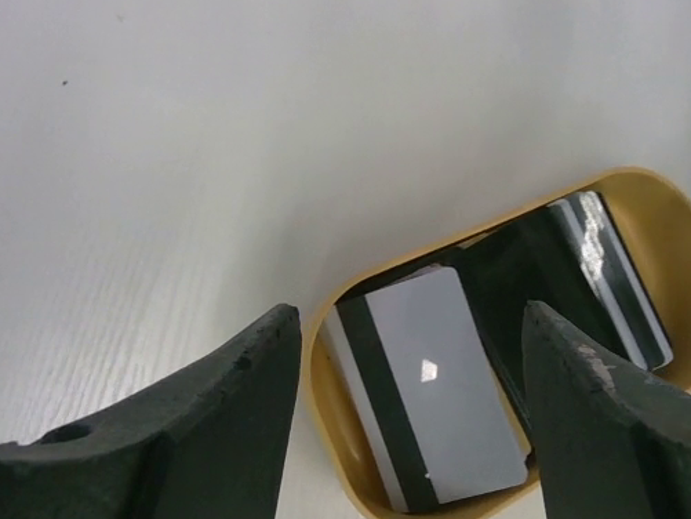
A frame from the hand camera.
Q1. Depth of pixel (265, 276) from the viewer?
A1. 25.6 centimeters.

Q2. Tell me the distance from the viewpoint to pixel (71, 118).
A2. 25.1 centimeters.

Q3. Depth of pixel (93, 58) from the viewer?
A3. 25.5 centimeters.

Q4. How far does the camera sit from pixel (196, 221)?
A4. 25.5 centimeters.

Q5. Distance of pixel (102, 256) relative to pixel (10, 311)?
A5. 3.7 centimeters.

